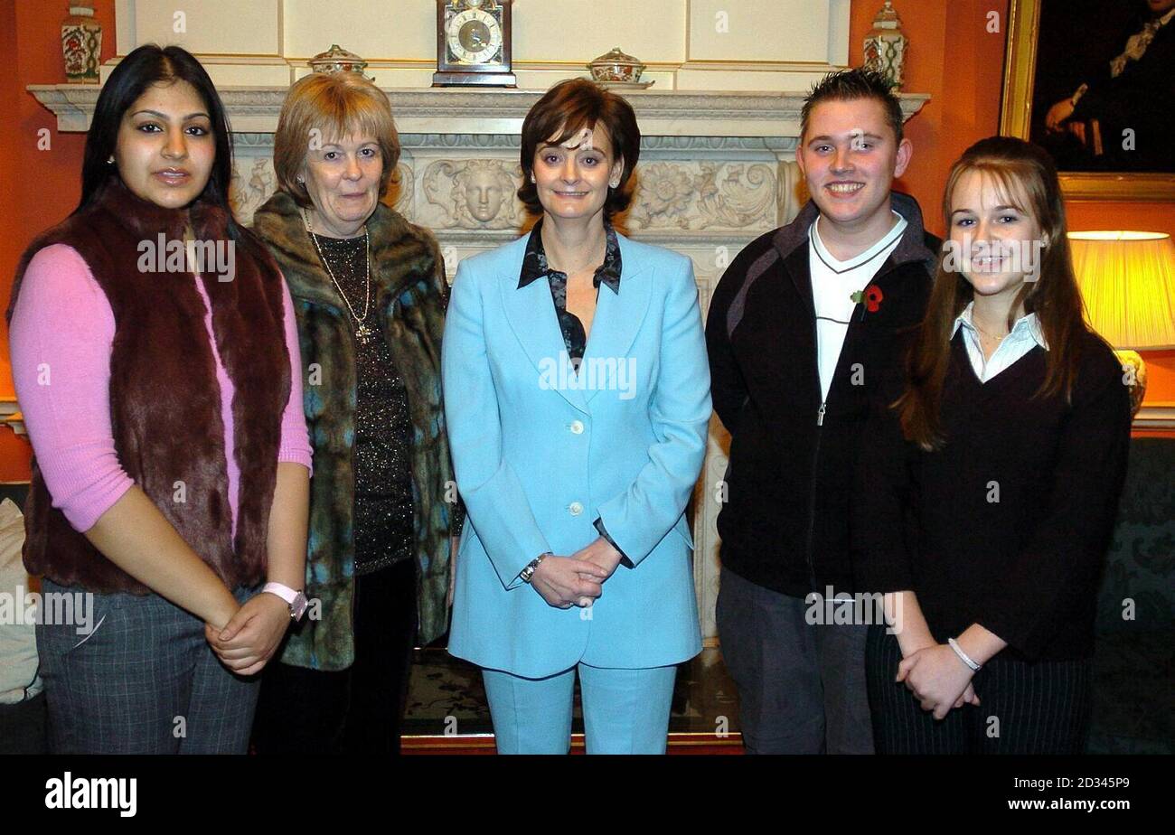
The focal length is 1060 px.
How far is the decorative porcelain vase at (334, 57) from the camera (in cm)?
382.2
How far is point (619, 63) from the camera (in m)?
3.90
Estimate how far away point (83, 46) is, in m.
3.98
